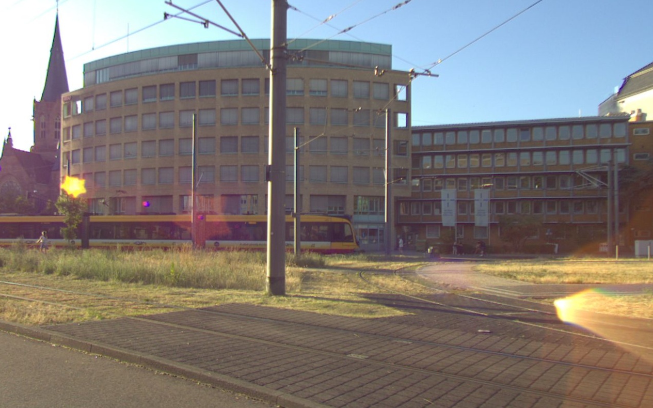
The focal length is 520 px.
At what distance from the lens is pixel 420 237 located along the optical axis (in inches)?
2852

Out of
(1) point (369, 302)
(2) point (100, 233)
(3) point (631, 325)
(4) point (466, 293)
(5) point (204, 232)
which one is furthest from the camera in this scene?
(2) point (100, 233)

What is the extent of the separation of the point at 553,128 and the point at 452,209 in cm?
2056

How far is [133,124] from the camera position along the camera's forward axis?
216 ft

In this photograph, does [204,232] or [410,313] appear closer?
[410,313]

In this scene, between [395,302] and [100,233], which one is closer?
[395,302]

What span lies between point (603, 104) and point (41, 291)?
8437cm

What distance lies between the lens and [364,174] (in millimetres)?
65775

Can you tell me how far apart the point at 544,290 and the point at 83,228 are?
40.3 meters

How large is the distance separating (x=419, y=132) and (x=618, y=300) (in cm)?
6219

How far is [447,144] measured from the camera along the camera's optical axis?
72.6 m

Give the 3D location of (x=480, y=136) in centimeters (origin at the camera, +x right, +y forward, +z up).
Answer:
(2005, 7200, 868)

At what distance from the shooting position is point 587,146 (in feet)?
224

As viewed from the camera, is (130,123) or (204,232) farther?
(130,123)

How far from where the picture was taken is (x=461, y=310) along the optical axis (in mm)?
10618

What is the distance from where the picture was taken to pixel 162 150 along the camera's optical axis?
64369 millimetres

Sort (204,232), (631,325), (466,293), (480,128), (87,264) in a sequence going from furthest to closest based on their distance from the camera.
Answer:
(480,128), (204,232), (87,264), (466,293), (631,325)

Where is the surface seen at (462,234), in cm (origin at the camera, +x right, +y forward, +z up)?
(1781, 7164, -397)

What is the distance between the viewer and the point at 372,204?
7070 cm

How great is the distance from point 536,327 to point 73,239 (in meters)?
34.4

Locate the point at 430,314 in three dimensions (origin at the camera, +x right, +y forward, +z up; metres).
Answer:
(1.86, 9.68, -1.96)

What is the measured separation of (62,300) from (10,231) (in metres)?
45.1

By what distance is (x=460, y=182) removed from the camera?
76.4 meters
